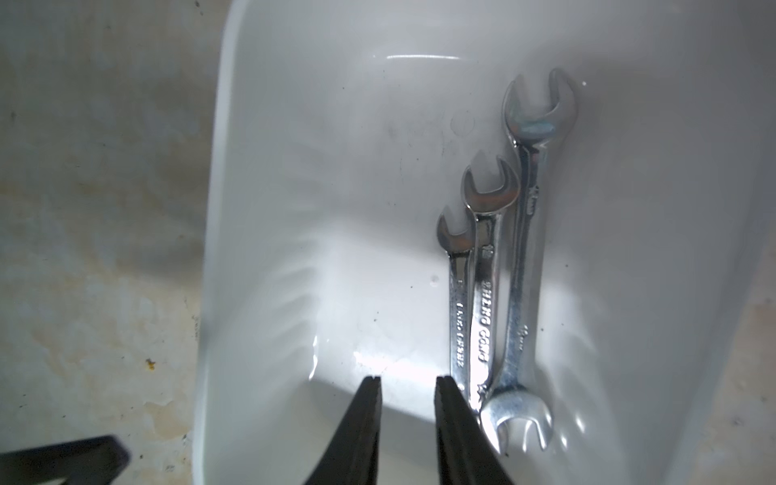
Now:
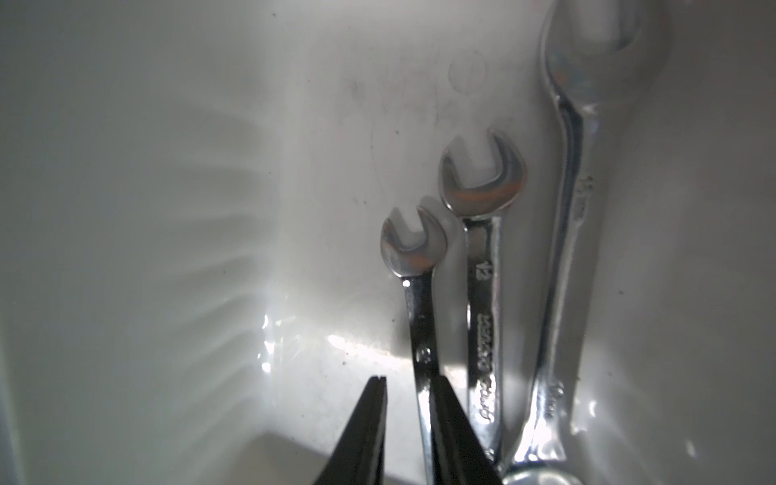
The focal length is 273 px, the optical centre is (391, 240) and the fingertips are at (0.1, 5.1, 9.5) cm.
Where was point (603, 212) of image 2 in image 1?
[547, 209]
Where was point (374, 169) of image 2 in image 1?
[402, 182]
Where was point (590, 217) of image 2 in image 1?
[538, 212]
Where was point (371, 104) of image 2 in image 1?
[401, 142]
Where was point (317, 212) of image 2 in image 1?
[364, 211]
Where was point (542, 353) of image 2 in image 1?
[515, 306]
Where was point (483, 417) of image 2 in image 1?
[480, 360]
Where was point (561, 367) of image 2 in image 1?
[527, 316]
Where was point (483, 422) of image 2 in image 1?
[481, 362]
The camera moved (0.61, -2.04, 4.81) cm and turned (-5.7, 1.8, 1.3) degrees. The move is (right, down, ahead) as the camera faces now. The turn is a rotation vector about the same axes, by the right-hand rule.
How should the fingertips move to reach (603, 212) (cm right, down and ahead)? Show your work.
Match in image 1: (547, 209)
Lens distortion: small
With the camera's turn undone = (547, 209) rotated by (5.7, -1.8, -1.3) degrees = (537, 178)
Shift in x = 537 - 603 = -66 px
Pixels from centre = 537 - 391 = 146 px
Depth = (focal length × move right - pixels from centre × move ahead) / shift = (273 × 0.61 - 146 × 4.81) / (-66) = (166.53 - 702.26) / (-66) = -535.73 / (-66) = 8.1 cm
Right of the camera = (x - centre x) × depth / focal length = (603 - 391) × 8.1 / 273 = 6.3 cm
Down from the camera = (y - centre y) × depth / focal length = (212 - 240) × 8.1 / 273 = -0.8 cm
From the fingertips = (right, down, depth) - fingertips = (6.3, -0.8, 8.1) - (0.1, 5.1, 9.5) = (6.2, -5.9, -1.4) cm
Between the fingers? no
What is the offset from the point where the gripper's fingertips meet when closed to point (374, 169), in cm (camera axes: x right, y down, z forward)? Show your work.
Match in image 1: (402, 182)
Lens distortion: small
With the camera's turn undone = (402, 182) rotated by (5.7, -1.8, -1.3) degrees = (392, 153)
Shift in x = 392 - 374 = 18 px
Pixels from centre = 392 - 391 = 1 px
Depth = (focal length × move right - pixels from centre × move ahead) / shift = (273 × 0.61 - 1 × 4.81) / 18 = (166.53 - 4.81) / 18 = 161.72 / 18 = 9.0 cm
Right of the camera = (x - centre x) × depth / focal length = (374 - 391) × 9.0 / 273 = -0.6 cm
Down from the camera = (y - centre y) × depth / focal length = (169 - 240) × 9.0 / 273 = -2.3 cm
From the fingertips = (right, down, depth) - fingertips = (-0.6, -2.3, 9.0) - (0.1, 5.1, 9.5) = (-0.7, -7.4, -0.5) cm
Between the fingers? no
